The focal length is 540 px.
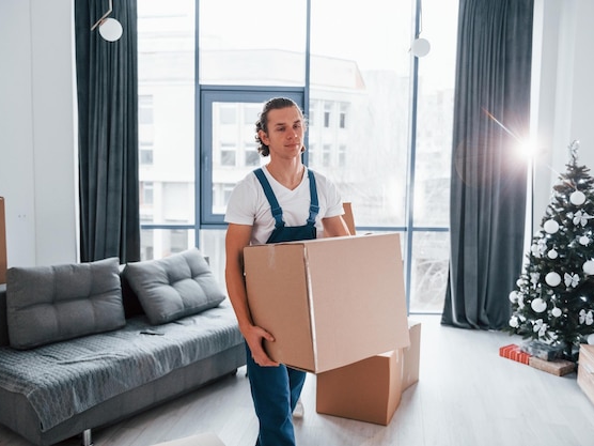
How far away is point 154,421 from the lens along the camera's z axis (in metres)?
2.87

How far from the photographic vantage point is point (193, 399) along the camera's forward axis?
10.4 feet

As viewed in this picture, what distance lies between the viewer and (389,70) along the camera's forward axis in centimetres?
496

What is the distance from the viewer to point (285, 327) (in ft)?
5.05

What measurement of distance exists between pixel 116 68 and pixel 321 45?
5.96 ft

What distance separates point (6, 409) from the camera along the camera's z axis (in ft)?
8.35

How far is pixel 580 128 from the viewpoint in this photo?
13.8 ft

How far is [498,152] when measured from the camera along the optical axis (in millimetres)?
4687

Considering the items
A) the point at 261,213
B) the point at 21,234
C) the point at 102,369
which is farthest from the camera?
the point at 21,234

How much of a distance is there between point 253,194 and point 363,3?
370 centimetres

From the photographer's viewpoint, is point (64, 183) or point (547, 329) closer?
point (547, 329)

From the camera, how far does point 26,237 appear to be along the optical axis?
173 inches

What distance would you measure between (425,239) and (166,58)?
9.63 feet

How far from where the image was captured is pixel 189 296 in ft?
11.7

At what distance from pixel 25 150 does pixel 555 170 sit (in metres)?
4.31

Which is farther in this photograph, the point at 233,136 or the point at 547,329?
the point at 233,136

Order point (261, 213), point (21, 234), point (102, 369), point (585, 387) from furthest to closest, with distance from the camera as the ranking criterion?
point (21, 234) > point (585, 387) > point (102, 369) > point (261, 213)

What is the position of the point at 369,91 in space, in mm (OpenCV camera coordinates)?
(663, -1210, 5009)

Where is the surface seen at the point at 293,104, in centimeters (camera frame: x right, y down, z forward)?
(-1, -40, 184)

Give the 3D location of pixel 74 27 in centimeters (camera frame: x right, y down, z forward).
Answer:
(-193, -170, 466)

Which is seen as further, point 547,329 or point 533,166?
point 533,166

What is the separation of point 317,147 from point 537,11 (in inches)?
85.1

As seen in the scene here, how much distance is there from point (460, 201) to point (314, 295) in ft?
11.8
